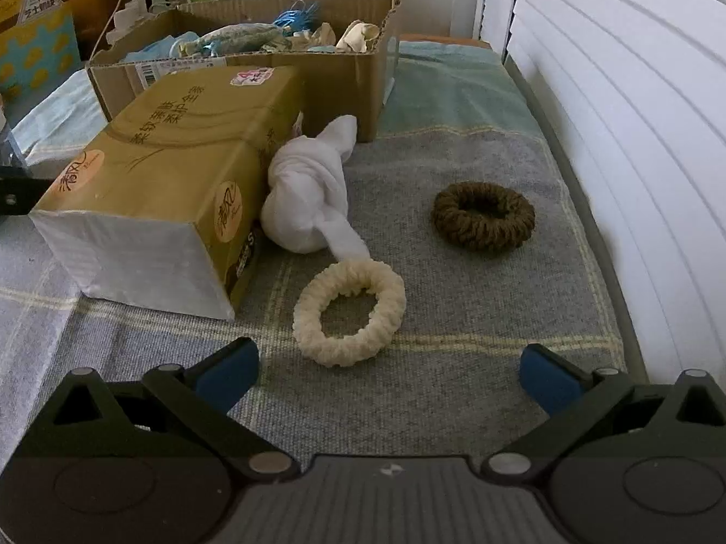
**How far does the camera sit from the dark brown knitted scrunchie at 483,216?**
17.8 cm

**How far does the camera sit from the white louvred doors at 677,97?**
13.9 cm

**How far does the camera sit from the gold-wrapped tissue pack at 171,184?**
13.3 cm

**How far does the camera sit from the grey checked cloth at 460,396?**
14.2 cm

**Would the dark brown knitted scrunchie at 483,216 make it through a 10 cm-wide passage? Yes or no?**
yes

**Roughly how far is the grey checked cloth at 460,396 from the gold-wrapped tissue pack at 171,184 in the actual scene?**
13.2 cm

